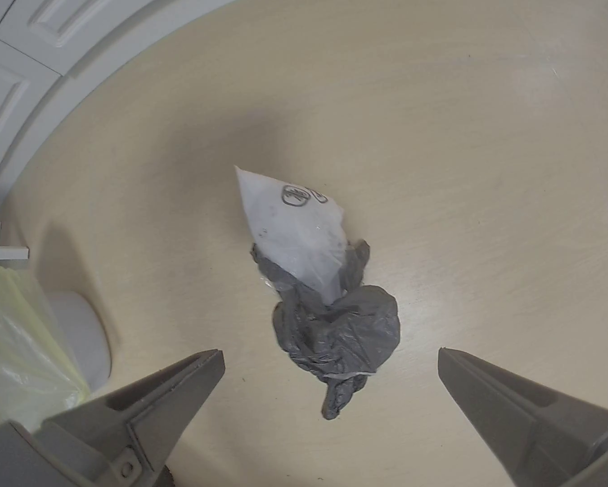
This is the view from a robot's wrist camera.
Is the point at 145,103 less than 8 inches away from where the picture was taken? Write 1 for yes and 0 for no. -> 0
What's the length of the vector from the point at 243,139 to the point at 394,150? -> Taking depth into account, the point at 243,139 and the point at 394,150 are 7.0 inches apart.
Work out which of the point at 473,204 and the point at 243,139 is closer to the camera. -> Between the point at 473,204 and the point at 243,139, the one closer to the camera is the point at 473,204.
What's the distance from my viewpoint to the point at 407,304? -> The range from the camera to the point at 407,304 is 9.1 inches.
